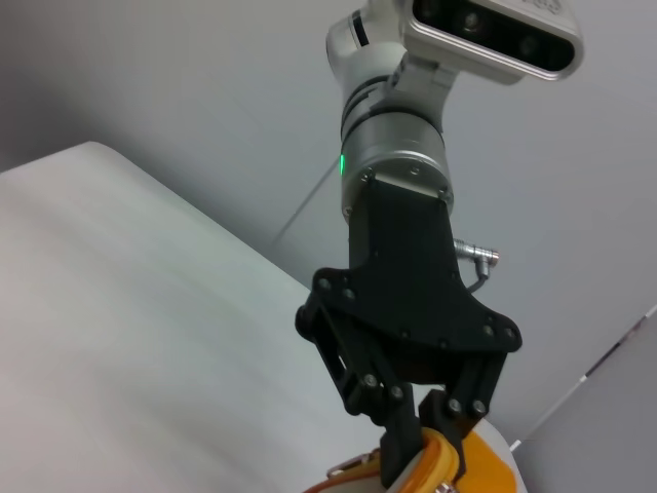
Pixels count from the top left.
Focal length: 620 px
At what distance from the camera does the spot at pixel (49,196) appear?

20.3 inches.

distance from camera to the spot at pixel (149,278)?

20.4 inches.

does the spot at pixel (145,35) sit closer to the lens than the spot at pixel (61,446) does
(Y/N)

N.

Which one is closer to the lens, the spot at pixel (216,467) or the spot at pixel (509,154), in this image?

The spot at pixel (216,467).

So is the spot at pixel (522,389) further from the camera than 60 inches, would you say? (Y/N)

N.

